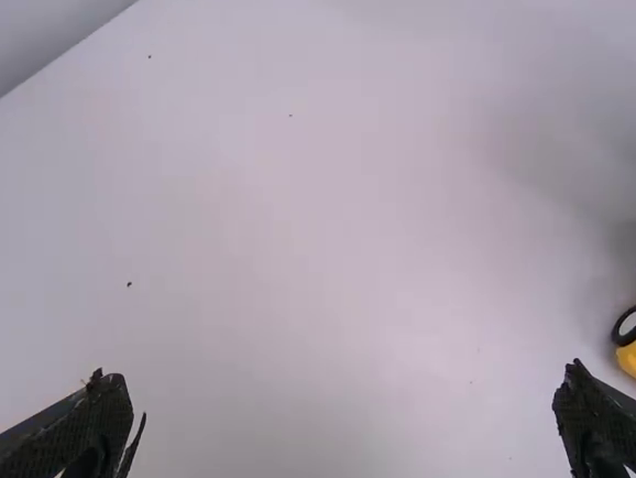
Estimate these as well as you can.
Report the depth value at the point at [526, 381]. The distance from the camera to the point at [526, 381] is 9.0 inches.
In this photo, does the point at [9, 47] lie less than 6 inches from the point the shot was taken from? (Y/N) N
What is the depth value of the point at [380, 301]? Judging by eye, the point at [380, 301] is 9.8 inches from the camera.
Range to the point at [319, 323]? The picture puts the point at [319, 323] at a depth of 9.7 inches.
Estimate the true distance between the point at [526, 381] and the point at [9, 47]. The real-world distance between the point at [526, 381] and the point at [9, 47] is approximately 16.4 inches.
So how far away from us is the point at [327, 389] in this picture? The point at [327, 389] appears at a camera distance of 9.2 inches.
